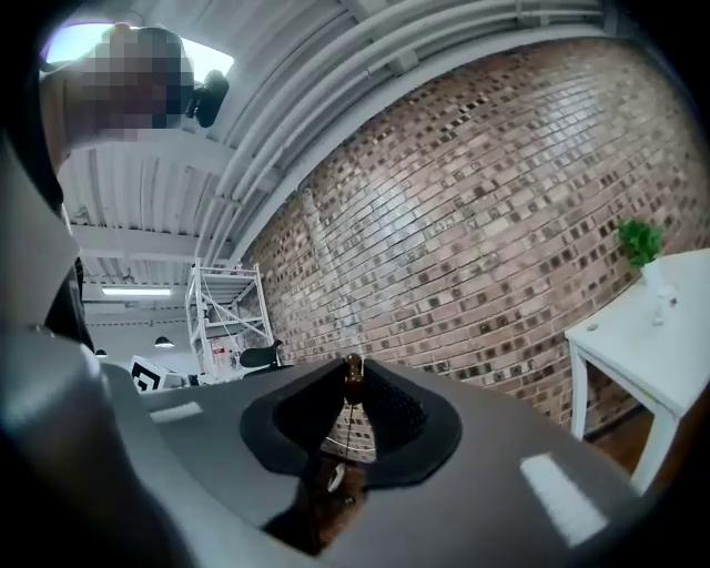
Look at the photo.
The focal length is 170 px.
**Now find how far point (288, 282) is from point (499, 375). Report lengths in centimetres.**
Roughly 146.6 centimetres in a straight line.

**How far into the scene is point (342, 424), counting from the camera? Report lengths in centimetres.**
Around 98.9 centimetres.

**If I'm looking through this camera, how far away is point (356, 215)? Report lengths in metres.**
Depth: 0.970 metres.

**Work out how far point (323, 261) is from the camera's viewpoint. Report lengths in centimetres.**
110.9 centimetres or so.

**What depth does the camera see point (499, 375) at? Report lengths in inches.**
21.1 inches.

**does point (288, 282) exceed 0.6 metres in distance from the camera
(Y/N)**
Y

